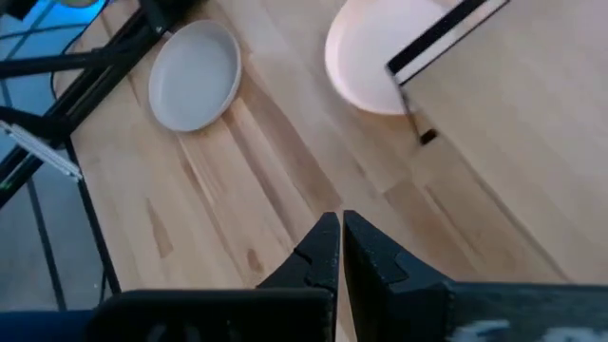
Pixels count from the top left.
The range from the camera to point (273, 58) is 46.3cm.
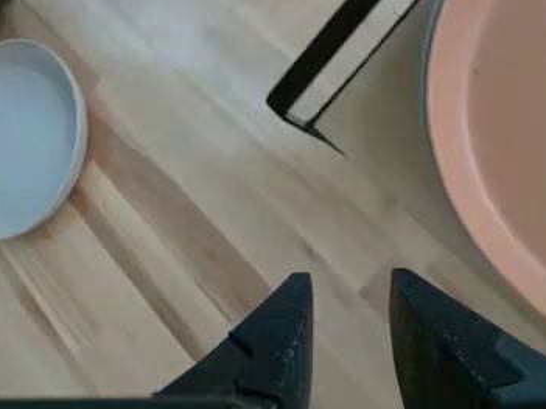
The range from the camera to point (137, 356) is 41.9cm.
